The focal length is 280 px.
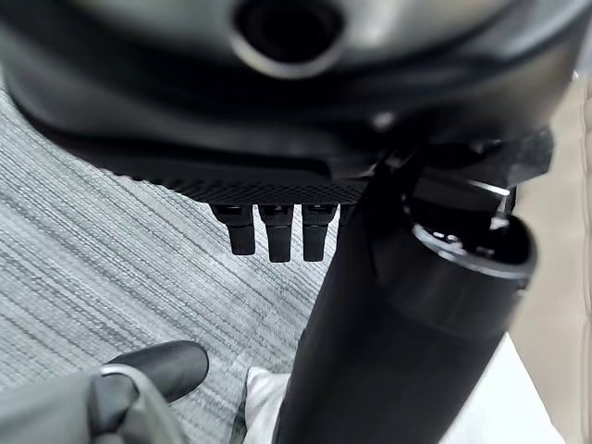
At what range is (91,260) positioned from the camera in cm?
45.9

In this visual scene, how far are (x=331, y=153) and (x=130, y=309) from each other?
1.735 feet

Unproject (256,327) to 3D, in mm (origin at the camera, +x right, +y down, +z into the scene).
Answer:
(-103, 186, 549)

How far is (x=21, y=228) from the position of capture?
0.42 metres

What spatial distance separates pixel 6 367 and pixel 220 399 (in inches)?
12.21

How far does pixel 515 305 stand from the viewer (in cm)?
6.8

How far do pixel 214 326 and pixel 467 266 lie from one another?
1.734ft

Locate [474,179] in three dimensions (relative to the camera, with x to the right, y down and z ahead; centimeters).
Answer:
(3.8, -1.2, 6.5)

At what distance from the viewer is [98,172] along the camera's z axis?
1.601 ft

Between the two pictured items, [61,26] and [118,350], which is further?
[118,350]

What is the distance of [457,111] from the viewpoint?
5.6 centimetres

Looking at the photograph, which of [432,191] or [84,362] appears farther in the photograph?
[84,362]

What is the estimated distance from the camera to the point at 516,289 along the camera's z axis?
0.06m

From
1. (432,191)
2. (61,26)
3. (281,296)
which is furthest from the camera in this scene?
(281,296)

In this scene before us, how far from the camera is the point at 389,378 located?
77 mm

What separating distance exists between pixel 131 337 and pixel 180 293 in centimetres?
9.8

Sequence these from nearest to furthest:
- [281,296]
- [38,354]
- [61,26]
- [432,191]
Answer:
[61,26] → [432,191] → [38,354] → [281,296]

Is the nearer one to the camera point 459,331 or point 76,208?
point 459,331

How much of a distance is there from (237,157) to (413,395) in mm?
78

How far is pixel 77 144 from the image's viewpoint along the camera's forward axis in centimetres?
6.2

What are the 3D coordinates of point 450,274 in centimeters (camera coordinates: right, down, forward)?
(3.1, 0.9, 6.2)

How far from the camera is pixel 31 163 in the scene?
0.45 m

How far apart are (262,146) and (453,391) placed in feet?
0.27
